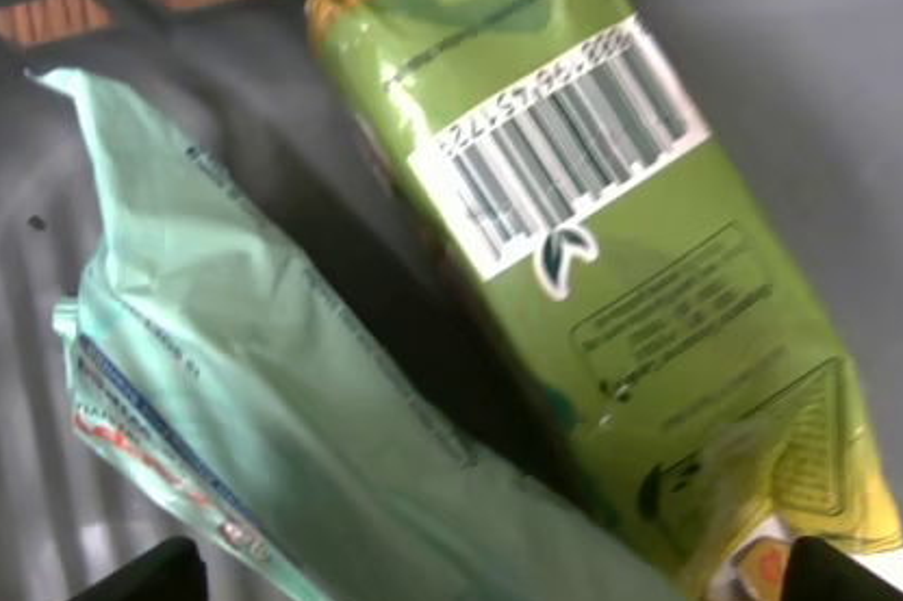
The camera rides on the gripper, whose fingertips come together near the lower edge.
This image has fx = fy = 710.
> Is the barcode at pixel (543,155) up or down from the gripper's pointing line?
up
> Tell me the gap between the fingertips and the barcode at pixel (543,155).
around 5.7 centimeters
